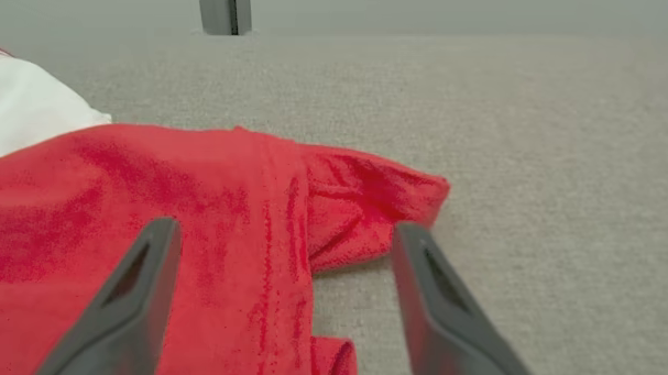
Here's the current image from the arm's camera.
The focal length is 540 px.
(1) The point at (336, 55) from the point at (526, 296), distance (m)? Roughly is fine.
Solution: 0.22
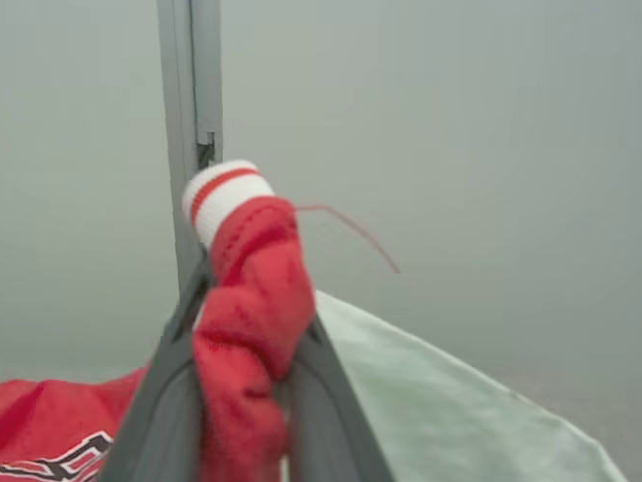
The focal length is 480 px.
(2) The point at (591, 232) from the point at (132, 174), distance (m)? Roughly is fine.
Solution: 0.57
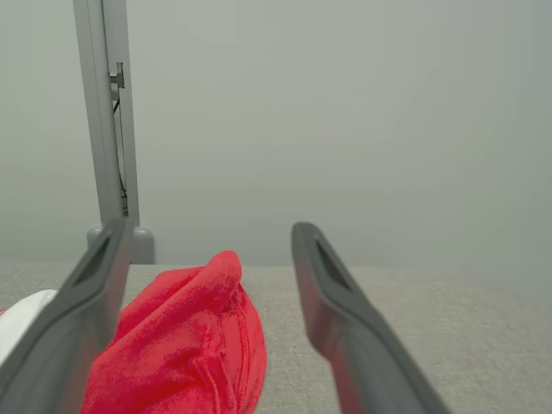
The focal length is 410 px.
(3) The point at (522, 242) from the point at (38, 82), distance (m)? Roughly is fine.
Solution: 0.79
